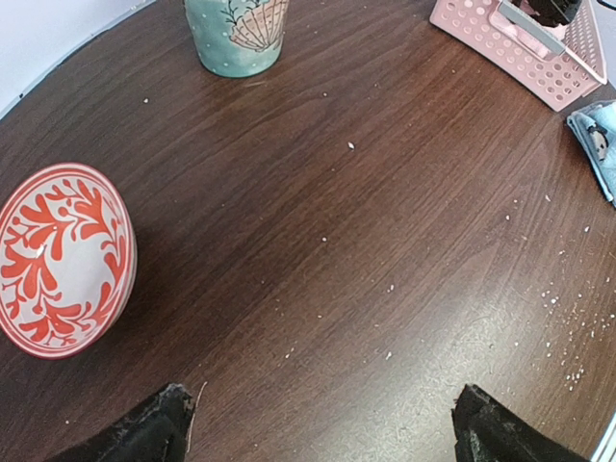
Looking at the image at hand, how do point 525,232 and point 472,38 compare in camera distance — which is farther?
point 472,38

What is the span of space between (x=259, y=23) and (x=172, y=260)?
0.179m

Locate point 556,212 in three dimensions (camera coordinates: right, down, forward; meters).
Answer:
(0.241, -0.028, 0.263)

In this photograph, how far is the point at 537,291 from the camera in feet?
0.785

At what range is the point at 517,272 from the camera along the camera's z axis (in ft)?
0.788

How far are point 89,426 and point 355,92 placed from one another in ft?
1.122

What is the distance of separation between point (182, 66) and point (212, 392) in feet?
0.875

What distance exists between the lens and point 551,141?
0.287m

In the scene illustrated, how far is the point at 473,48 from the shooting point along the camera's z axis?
0.991ft

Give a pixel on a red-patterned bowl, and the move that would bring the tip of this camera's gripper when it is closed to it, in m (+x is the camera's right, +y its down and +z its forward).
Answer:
(63, 254), offset (-0.179, -0.043, 0.087)

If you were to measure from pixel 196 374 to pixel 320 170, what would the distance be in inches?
6.64

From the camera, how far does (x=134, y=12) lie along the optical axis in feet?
0.852

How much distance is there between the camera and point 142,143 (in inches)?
8.84

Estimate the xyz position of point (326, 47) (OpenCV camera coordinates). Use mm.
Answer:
(10, -183, 270)

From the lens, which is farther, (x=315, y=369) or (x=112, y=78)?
(x=112, y=78)

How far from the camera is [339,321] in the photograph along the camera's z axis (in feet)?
0.696

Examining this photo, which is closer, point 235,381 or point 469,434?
point 469,434

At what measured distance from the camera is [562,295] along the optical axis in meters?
0.242
